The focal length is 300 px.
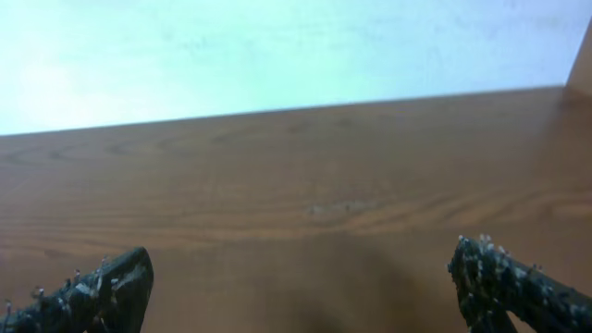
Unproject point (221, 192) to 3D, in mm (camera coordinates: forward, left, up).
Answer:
(402, 96, -37)

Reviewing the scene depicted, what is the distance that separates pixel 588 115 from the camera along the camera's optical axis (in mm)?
489

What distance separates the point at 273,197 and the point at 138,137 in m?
0.337

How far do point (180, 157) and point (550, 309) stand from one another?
19.20 inches

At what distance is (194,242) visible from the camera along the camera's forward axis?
0.332 meters

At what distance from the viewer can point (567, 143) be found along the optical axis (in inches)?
16.87

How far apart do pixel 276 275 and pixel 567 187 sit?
35.8cm

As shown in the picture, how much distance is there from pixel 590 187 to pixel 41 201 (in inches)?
28.07

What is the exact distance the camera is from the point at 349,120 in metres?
0.545

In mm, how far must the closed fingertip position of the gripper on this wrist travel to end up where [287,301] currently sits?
191

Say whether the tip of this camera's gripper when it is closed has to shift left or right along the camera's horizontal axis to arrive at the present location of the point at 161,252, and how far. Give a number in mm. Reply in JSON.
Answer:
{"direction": "left", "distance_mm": 143}

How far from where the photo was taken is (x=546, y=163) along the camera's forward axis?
0.394 meters

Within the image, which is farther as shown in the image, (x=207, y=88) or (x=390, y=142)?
(x=207, y=88)

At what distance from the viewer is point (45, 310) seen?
0.198ft

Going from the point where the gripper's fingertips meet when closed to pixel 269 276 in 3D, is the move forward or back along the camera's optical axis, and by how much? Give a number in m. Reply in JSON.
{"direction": "forward", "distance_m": 0.193}

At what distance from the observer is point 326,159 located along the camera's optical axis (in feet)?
1.466

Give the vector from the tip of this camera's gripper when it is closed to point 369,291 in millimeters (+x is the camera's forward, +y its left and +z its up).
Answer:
(171, -68, -78)

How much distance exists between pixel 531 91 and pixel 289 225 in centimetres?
57.2

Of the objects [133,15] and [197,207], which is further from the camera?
[133,15]

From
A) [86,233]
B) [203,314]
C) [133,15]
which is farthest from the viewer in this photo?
[133,15]

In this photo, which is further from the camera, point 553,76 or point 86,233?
point 553,76

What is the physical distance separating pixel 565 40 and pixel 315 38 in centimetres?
46.3

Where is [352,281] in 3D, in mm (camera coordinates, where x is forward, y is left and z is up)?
(275, -55, -107)

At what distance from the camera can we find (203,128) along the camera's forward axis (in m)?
0.571

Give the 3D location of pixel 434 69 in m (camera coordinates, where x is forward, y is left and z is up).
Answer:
(0.572, -0.270, 0.183)

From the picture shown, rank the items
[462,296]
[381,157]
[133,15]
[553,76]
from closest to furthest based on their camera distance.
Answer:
[462,296] → [381,157] → [133,15] → [553,76]

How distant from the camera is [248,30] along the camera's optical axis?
0.529 meters
